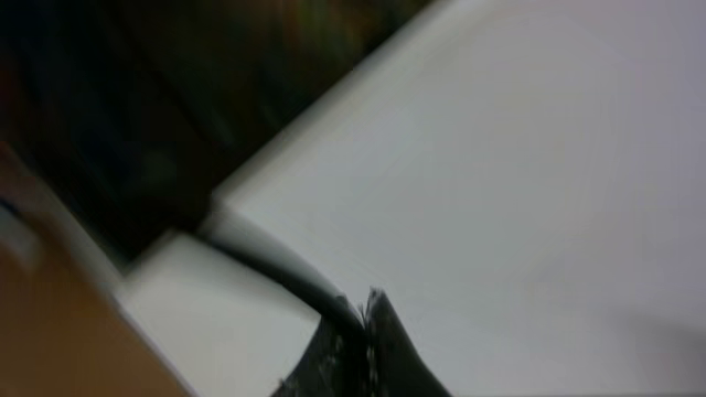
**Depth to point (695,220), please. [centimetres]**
roughly 23.5 cm

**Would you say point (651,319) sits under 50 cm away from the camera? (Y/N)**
Y

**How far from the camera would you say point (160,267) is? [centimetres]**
roughly 66.0 cm

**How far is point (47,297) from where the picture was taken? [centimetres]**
roughly 76.9 cm

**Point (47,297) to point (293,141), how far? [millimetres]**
roughly 772 mm

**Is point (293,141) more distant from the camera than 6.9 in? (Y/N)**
Y

